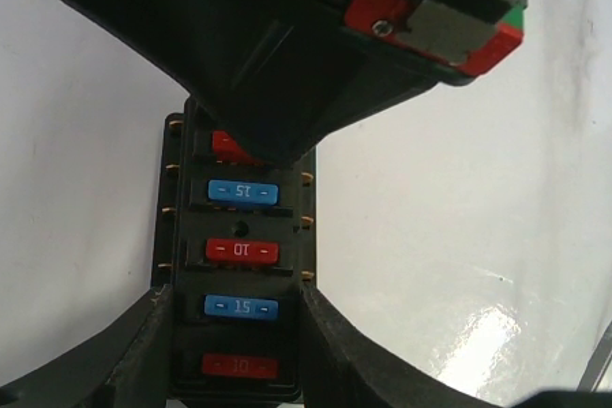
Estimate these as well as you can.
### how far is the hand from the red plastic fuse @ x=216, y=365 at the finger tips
~23 mm

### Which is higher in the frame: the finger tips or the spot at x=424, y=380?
the finger tips

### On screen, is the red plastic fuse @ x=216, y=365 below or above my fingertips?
below

